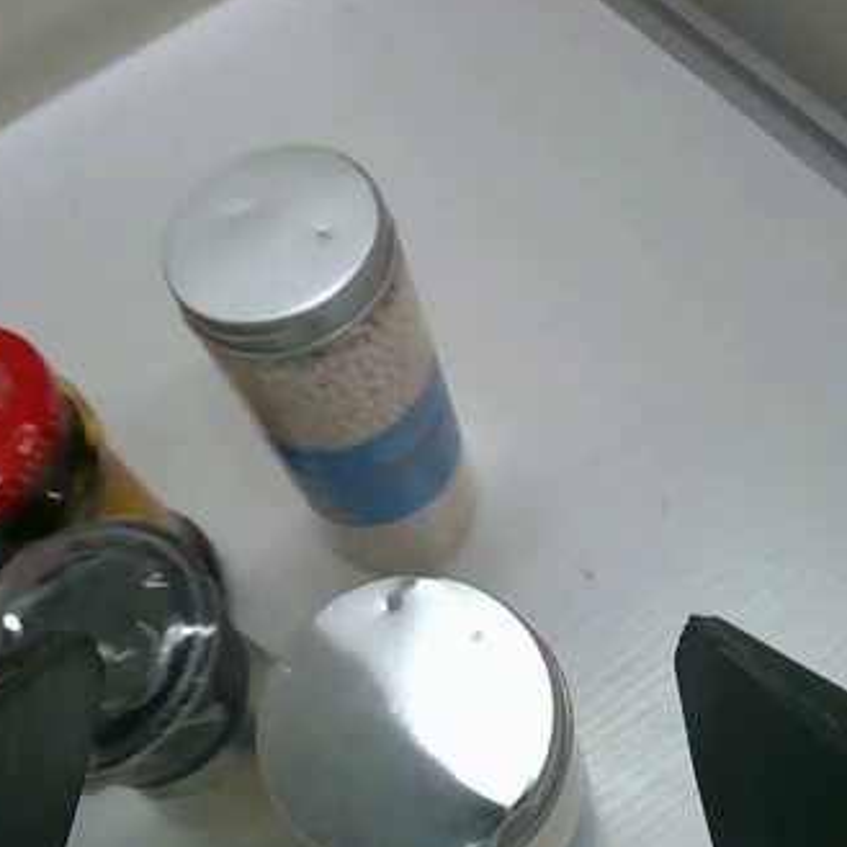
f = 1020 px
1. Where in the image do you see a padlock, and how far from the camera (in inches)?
Not in frame.
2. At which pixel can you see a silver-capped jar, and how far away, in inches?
(415, 737), 7 inches
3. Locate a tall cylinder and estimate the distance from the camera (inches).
(310, 338), 10 inches
